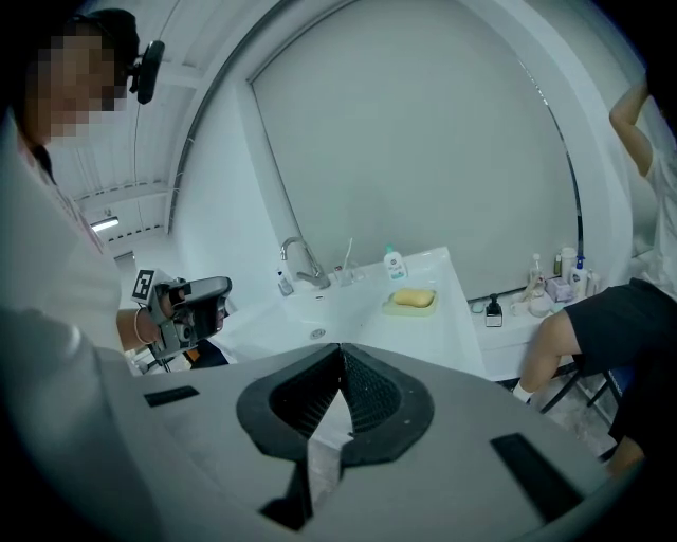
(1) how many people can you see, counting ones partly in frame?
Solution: There are two people partly in frame.
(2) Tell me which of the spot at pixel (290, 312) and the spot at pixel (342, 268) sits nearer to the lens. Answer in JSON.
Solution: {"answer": "spot at pixel (342, 268)"}
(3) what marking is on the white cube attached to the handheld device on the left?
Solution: a black and white square marker pattern
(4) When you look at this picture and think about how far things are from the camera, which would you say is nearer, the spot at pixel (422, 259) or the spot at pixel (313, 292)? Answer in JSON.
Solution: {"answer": "spot at pixel (422, 259)"}
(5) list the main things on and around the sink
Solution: There's a faucet, a toothbrush standing upright, a white bottle with a green top, a yellow block on a pale dish, and another small bottle by the faucet.
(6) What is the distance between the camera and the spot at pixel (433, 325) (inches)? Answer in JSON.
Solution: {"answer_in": 9.4}
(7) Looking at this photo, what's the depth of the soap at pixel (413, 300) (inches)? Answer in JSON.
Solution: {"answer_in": 12.7}
